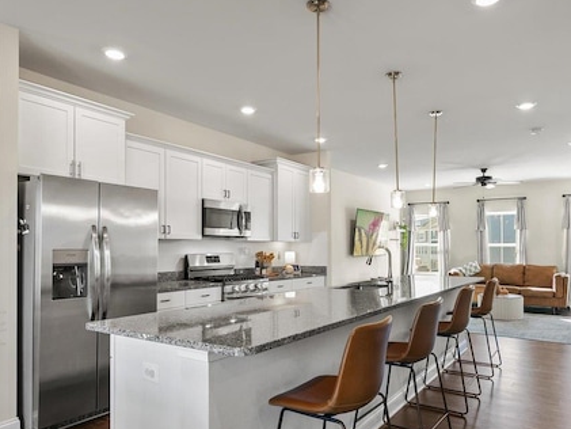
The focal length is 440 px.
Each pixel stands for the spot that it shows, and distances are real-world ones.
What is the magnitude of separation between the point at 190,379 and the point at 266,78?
2905mm

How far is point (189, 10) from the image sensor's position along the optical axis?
2905 mm

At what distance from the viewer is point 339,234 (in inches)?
300

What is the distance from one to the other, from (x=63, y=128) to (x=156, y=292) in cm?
152

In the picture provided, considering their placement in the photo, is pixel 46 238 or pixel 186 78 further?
pixel 186 78

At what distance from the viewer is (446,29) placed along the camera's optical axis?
307cm

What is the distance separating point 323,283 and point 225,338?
5.02 m

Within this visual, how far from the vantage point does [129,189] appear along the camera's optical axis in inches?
145

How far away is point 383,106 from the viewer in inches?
183

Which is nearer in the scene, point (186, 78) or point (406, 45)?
point (406, 45)

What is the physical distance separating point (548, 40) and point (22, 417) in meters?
4.64

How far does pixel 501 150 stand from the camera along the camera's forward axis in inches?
260

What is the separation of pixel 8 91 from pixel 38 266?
1.22 m

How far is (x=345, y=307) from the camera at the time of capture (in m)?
2.52

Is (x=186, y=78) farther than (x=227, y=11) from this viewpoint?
Yes

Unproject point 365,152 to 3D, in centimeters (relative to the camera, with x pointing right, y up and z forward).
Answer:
(122, 92, 671)

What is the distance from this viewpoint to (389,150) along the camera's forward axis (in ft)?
21.4

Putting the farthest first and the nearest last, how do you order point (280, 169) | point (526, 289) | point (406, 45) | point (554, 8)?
point (526, 289) > point (280, 169) > point (406, 45) > point (554, 8)

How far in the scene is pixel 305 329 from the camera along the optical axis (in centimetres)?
185

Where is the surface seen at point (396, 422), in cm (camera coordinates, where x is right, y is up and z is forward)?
(84, -157, 316)

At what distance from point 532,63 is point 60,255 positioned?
12.9ft

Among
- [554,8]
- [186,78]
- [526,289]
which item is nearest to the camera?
[554,8]

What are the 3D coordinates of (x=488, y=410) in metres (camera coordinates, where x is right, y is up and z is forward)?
(1.67, -1.61, 3.42)
